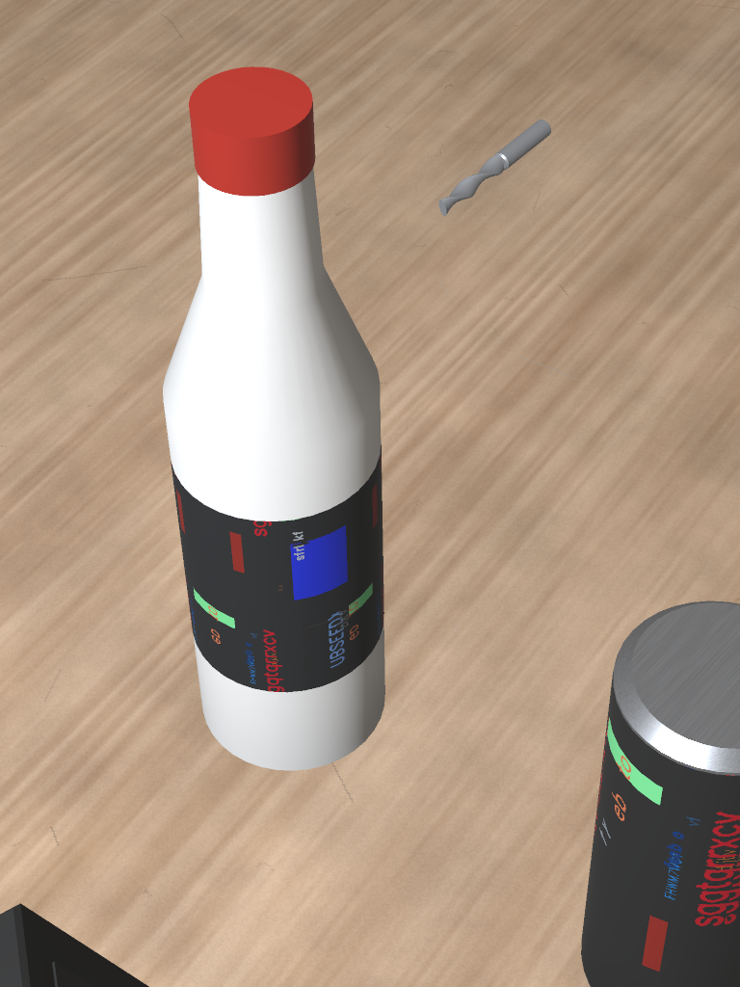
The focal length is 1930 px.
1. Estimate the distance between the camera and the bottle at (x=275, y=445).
Around 510 millimetres.
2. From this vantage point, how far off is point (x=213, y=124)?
Around 459 millimetres.
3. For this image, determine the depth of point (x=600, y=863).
Around 511 millimetres.
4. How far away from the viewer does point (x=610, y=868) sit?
Around 504 millimetres.
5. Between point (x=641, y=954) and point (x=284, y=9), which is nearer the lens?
Point (x=641, y=954).
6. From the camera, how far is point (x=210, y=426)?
Around 512 millimetres.
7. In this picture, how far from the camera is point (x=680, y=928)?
Around 499 millimetres.
